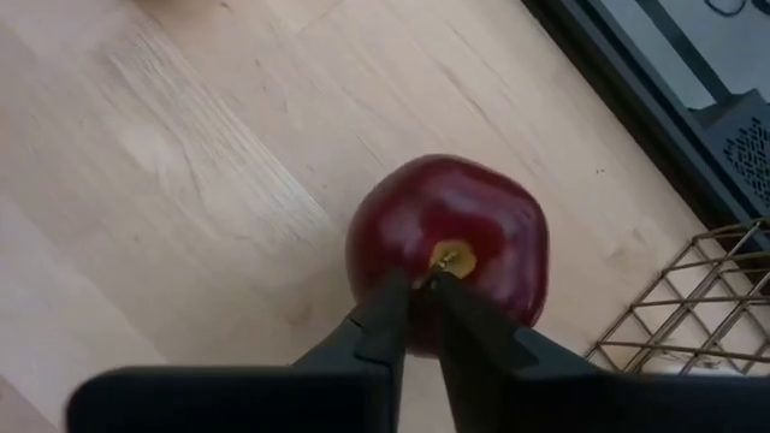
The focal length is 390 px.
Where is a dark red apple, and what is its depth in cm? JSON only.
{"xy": [445, 211], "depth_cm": 12.0}
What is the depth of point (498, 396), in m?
0.063
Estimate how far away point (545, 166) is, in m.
0.210
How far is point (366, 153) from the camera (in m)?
0.192
